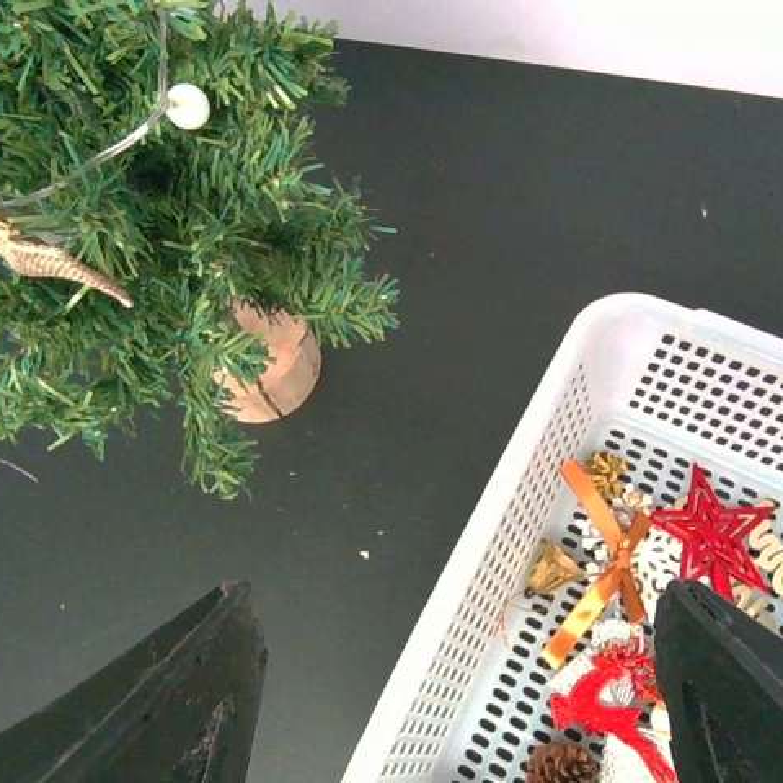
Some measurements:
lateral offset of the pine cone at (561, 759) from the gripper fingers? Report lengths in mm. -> 60 millimetres right
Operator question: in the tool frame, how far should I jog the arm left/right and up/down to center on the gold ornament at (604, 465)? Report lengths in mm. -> 103 millimetres right, 163 millimetres down
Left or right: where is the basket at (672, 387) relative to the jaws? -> Right
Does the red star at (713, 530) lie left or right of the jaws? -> Right
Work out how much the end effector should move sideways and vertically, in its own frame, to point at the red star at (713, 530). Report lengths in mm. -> 170 millimetres right, 189 millimetres down
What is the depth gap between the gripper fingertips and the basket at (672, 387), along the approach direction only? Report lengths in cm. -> About 30.3 centimetres
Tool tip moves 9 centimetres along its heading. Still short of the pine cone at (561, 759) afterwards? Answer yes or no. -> Yes
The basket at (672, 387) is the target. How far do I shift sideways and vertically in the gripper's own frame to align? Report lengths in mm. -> 142 millimetres right, 105 millimetres down
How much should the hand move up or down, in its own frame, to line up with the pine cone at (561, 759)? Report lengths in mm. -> 255 millimetres down
